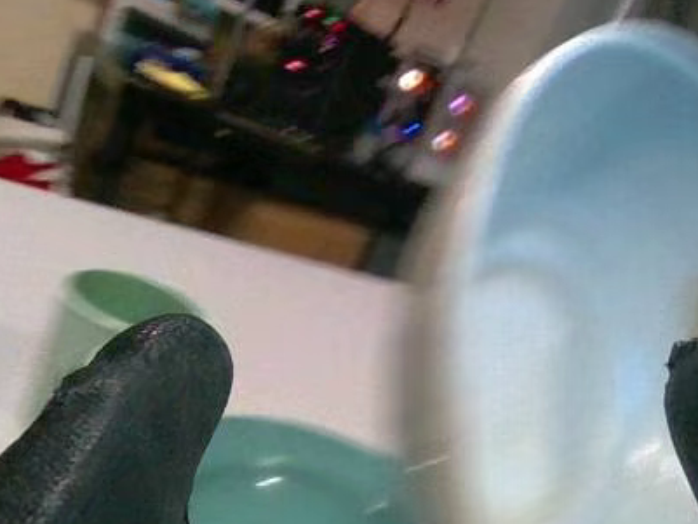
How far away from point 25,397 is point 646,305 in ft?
1.113

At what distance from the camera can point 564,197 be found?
0.170 meters

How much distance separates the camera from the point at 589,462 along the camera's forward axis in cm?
17.5

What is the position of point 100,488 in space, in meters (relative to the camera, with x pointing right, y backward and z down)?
(-0.022, -0.063, 0.020)

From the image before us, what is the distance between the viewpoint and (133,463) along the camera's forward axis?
0.069m

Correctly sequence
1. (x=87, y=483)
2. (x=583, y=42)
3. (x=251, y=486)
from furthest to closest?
(x=251, y=486)
(x=583, y=42)
(x=87, y=483)

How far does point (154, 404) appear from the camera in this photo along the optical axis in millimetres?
79

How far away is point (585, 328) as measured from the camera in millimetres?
183

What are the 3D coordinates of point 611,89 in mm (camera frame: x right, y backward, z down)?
(58, -155, -38)

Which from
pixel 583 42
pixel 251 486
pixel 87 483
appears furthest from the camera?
pixel 251 486

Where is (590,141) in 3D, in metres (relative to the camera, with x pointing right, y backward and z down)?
(0.056, -0.163, -0.028)

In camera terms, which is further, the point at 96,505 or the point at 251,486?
the point at 251,486

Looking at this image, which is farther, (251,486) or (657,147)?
(251,486)

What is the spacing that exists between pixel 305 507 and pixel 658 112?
0.917 feet

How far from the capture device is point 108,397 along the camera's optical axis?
71 mm

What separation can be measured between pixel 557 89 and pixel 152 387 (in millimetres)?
101

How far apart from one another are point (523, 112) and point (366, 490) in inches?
11.96

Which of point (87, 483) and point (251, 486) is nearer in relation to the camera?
point (87, 483)

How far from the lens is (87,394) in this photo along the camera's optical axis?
72 millimetres

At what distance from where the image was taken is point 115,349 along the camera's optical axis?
85mm

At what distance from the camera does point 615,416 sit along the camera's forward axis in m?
0.182

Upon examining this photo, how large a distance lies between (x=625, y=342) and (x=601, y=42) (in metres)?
0.082

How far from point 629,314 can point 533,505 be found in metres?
0.059
